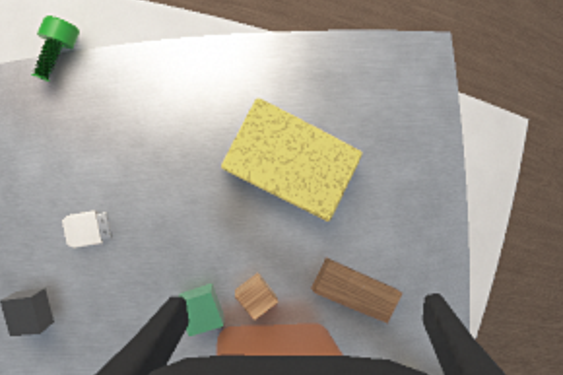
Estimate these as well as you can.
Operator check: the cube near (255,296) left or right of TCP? left
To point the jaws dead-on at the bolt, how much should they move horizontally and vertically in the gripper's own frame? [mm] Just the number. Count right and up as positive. [-229, +119]
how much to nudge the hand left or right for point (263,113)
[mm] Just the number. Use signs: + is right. -43
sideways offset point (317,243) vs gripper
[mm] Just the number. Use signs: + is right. +2
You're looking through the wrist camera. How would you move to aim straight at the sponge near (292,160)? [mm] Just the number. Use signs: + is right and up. [-19, +11]
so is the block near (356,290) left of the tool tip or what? No
